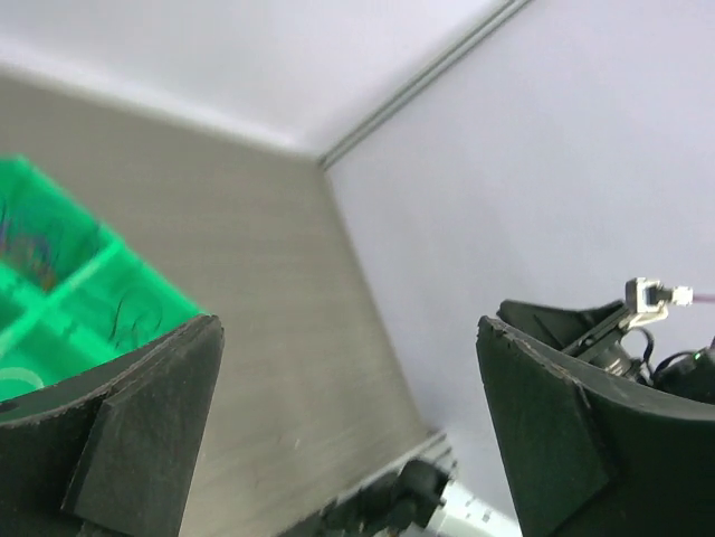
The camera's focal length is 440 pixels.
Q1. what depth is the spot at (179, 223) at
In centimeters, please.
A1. 70 cm.

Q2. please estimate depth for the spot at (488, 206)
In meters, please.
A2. Its depth is about 0.90 m.

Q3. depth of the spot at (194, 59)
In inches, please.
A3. It's 29 in away.

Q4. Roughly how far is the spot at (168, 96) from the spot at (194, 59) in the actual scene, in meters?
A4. About 0.09 m, straight-line.

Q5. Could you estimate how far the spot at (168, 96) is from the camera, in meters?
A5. It's roughly 0.79 m from the lens.

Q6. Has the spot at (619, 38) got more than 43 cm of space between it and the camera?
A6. Yes.

